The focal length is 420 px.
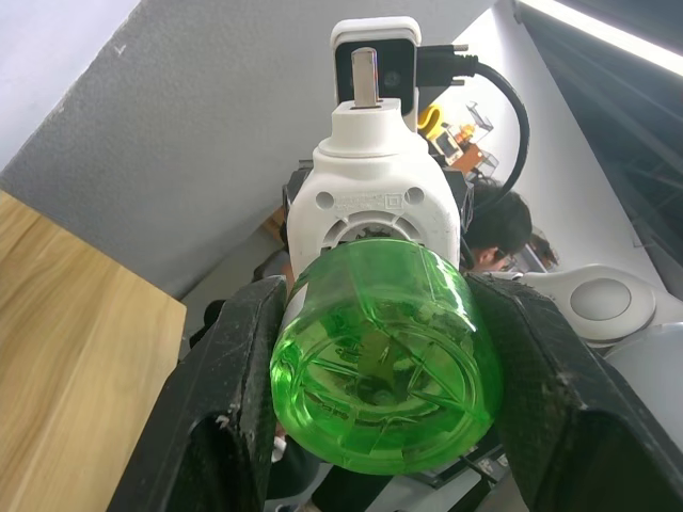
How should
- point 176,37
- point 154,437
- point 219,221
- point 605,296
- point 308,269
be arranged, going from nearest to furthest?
point 154,437, point 308,269, point 605,296, point 176,37, point 219,221

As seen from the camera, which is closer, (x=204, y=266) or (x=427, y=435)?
(x=427, y=435)

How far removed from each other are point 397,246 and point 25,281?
1.425 ft

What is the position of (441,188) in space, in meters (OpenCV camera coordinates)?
(0.029, -0.019, 0.121)

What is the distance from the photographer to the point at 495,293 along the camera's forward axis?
3.24 inches

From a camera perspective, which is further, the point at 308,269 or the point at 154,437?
the point at 308,269

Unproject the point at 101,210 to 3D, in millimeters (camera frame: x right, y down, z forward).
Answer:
(-402, -72, 709)

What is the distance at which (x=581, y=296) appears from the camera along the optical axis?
0.935 feet

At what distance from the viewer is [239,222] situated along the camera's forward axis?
98.3 centimetres

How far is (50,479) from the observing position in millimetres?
300

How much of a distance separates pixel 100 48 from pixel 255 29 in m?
0.207

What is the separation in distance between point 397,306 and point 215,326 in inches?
1.27

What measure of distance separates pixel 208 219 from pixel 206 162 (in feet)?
0.563

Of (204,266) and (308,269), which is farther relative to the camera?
(204,266)

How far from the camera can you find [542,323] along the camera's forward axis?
0.230 ft

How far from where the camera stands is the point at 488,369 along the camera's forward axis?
0.248 ft

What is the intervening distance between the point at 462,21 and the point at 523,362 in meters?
0.881

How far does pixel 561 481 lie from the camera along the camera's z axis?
63 millimetres

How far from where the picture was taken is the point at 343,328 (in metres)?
0.077

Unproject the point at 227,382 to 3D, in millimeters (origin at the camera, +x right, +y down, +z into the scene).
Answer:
(-16, 19, 61)

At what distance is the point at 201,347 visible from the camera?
7.0cm

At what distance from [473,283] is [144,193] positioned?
74.6cm

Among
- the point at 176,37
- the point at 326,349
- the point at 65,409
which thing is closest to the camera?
the point at 326,349
